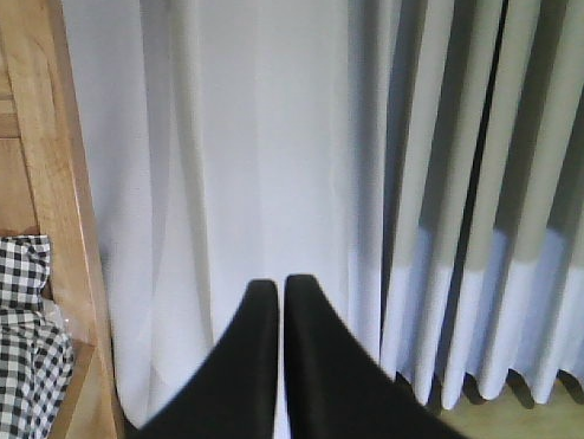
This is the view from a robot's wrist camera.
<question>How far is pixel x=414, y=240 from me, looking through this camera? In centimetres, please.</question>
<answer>Approximately 111.6 centimetres.</answer>
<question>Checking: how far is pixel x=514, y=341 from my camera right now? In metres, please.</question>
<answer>Estimated at 1.293 metres.</answer>
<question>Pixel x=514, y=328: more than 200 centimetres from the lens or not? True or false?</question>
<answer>false</answer>
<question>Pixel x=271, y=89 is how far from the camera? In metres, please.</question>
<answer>About 0.872 metres from the camera.</answer>
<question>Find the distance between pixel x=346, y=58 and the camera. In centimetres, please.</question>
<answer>85.5 centimetres or so.</answer>
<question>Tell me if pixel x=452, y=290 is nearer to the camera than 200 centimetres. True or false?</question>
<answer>true</answer>
